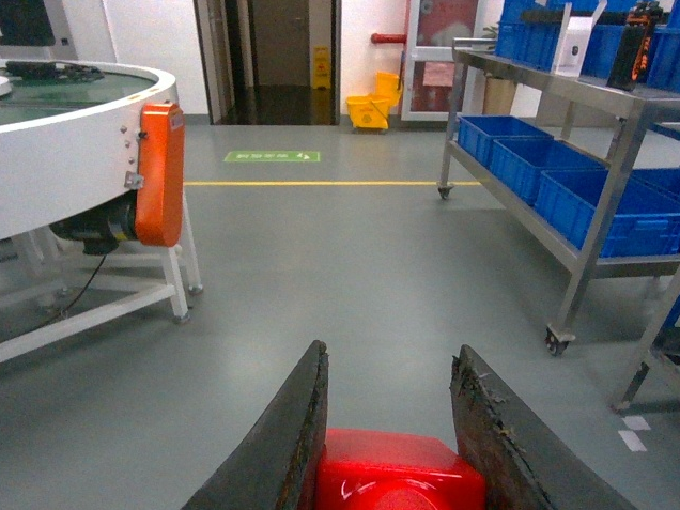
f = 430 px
Q1. Which is the more faraway one, the steel shelf seen at (596, 97) or the glossy red block seen at (398, 469)?
A1. The steel shelf.

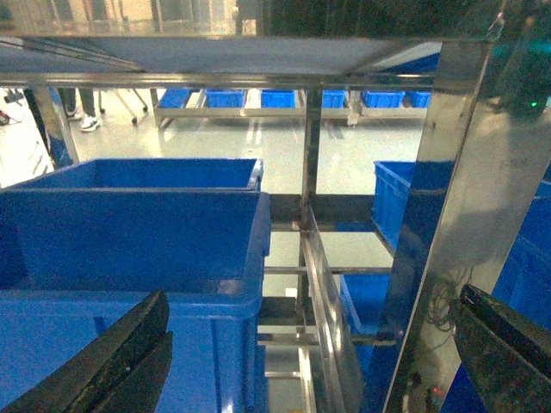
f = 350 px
Q2. Which is the more faraway one, point (226, 345) or the tall stainless-steel shelf seen at (456, 216)?
A2. Point (226, 345).

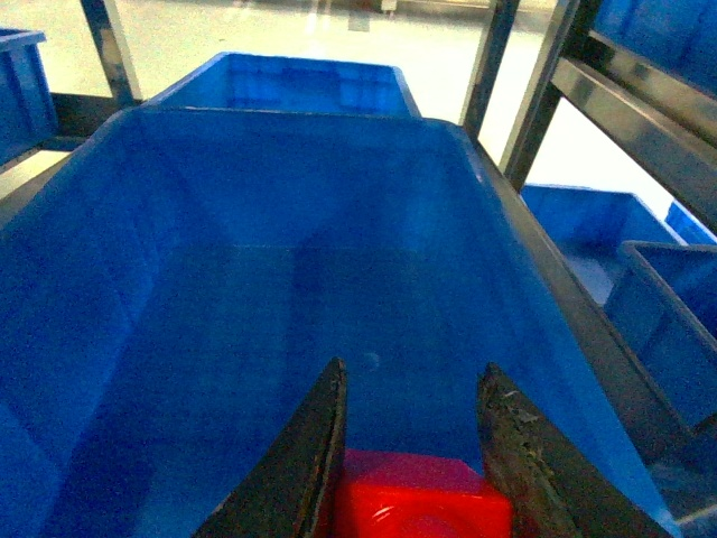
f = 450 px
Q3. Which is the more faraway one, the small glossy red plastic brick seen at (420, 508) or point (21, 59)?
A3. Point (21, 59).

